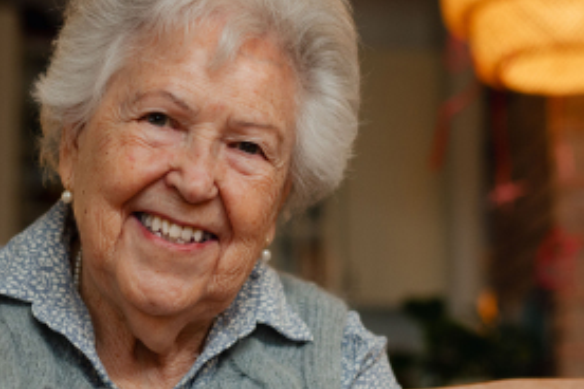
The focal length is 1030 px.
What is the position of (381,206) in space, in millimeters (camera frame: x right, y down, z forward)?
(433, 58, 4993)

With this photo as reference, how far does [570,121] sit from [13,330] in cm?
311

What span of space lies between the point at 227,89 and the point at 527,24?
1.31 meters

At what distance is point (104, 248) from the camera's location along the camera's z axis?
1105 mm

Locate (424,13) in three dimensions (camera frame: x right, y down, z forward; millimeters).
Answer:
(659, -898, 5267)

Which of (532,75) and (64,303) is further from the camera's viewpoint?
(532,75)

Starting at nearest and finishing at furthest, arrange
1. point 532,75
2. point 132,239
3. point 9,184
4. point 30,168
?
point 132,239
point 532,75
point 9,184
point 30,168

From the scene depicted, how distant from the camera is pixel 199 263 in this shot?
1115 millimetres

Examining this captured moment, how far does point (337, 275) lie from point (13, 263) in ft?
12.7

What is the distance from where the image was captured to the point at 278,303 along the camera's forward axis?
46.6 inches

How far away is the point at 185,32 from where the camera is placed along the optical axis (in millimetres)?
1125

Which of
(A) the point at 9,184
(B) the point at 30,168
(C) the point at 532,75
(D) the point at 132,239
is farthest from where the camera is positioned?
(B) the point at 30,168

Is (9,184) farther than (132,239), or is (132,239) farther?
(9,184)

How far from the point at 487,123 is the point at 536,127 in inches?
32.3

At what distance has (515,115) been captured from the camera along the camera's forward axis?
4561 millimetres

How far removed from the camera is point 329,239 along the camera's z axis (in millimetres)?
5024

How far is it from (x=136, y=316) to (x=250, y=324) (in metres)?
0.13

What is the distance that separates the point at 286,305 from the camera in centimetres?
120

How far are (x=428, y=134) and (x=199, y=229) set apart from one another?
13.1ft

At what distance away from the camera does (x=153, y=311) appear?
3.61ft

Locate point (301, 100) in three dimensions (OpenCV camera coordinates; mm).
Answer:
(11, -110, 1230)

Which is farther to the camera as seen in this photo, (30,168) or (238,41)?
(30,168)

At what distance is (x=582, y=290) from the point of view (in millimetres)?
3713
